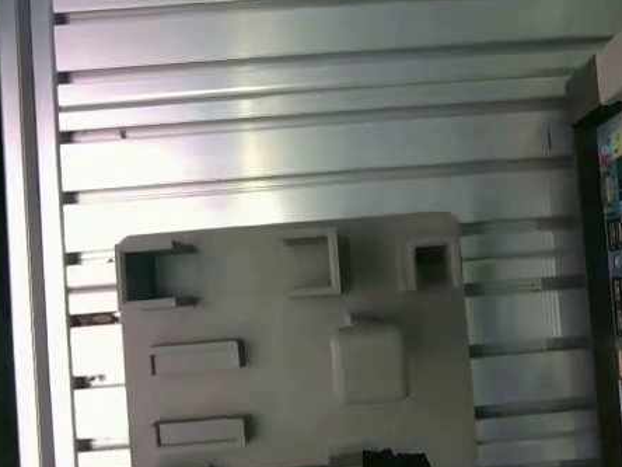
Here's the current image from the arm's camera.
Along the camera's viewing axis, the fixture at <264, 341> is 14in out.
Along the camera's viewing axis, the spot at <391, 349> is 8in out.
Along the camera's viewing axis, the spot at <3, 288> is 48in out.
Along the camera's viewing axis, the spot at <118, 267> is 13in out.
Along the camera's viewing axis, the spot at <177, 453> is 14in out.
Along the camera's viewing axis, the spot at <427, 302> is 14in out.
